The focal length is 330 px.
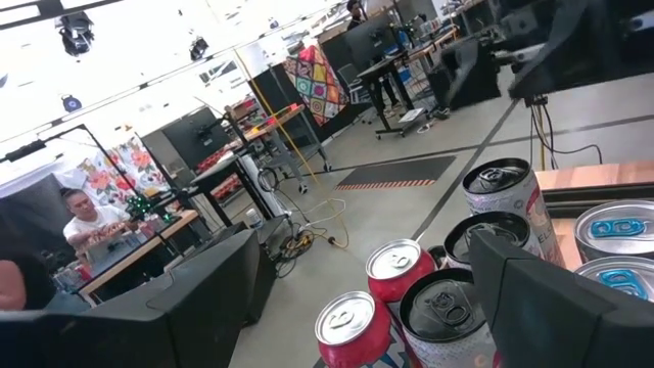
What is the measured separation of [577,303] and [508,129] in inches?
132.85

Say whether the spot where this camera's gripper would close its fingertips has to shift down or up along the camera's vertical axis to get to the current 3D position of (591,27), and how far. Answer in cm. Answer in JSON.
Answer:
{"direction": "up", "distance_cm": 12.7}

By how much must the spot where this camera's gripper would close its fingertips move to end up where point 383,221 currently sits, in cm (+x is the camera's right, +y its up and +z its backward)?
(43.0, -26.0, -260.2)

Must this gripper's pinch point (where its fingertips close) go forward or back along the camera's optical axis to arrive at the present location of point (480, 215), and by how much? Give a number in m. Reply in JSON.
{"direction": "forward", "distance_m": 0.128}

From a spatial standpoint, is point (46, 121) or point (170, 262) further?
point (46, 121)

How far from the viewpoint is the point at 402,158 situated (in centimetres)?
364.5

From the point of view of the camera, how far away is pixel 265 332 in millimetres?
2216

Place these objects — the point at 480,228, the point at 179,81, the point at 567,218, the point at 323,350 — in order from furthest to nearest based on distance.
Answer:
the point at 179,81
the point at 567,218
the point at 323,350
the point at 480,228

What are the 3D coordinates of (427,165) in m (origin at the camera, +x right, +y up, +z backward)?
(0.944, 0.213, -3.197)

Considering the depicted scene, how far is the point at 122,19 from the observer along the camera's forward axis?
156.87 inches

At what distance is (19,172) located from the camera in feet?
10.590

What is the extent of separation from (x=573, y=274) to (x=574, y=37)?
22.8 centimetres

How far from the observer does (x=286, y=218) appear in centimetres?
363.0

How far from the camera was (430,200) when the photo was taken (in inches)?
103.36

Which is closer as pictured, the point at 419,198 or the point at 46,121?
the point at 419,198

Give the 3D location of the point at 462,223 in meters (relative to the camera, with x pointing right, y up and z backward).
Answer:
(0.097, -0.026, -0.241)

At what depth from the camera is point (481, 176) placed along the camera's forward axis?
27.4cm

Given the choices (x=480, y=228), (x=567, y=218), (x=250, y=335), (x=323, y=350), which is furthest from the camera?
(x=250, y=335)

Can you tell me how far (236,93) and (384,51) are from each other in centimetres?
230.9

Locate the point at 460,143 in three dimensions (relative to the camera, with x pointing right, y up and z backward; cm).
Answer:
(128.0, 42.7, -324.0)

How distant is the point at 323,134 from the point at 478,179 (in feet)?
18.174

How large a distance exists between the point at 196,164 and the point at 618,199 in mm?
2962

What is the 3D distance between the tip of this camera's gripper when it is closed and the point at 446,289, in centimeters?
11.4

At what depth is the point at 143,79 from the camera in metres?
4.205

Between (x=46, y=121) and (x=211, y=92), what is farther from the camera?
(x=211, y=92)

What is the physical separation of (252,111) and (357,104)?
74.86 inches

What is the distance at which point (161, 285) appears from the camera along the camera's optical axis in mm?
67
